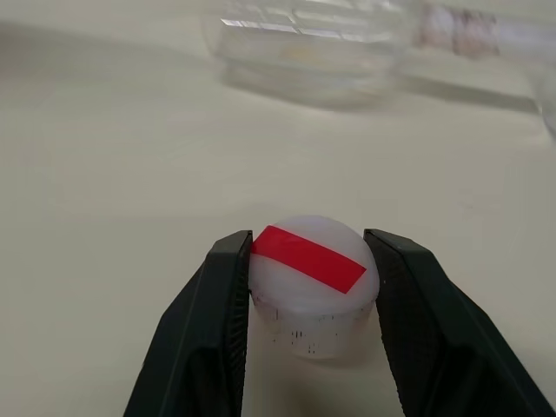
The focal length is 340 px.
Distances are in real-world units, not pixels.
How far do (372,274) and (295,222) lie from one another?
2.4cm

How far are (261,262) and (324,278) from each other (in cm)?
1.7

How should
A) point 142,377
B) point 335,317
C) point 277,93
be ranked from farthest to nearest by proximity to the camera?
1. point 277,93
2. point 335,317
3. point 142,377

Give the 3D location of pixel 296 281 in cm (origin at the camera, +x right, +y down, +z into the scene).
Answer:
(0.5, 1.7, 8.0)

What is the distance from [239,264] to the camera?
0.247 feet

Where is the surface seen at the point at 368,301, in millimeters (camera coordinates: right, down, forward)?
(23, 22, 81)

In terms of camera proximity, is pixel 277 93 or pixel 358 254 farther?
pixel 277 93

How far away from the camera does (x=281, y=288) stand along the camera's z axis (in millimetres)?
80

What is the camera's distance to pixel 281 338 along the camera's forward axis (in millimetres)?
86

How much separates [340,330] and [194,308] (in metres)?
0.037

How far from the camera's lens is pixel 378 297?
0.289 ft

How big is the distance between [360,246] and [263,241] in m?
0.025

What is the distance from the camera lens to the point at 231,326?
64mm

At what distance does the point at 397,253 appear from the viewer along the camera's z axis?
78mm

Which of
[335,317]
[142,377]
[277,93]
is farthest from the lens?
[277,93]

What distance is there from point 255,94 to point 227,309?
0.535ft

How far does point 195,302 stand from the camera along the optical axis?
0.066 meters

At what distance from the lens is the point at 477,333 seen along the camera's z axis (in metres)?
0.061

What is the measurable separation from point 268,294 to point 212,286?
0.018 meters

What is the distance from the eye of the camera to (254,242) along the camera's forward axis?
0.092 m

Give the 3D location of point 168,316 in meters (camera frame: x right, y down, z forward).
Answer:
(-0.020, 0.021, 0.065)

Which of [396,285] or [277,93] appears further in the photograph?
[277,93]

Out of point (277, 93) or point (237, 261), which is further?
point (277, 93)
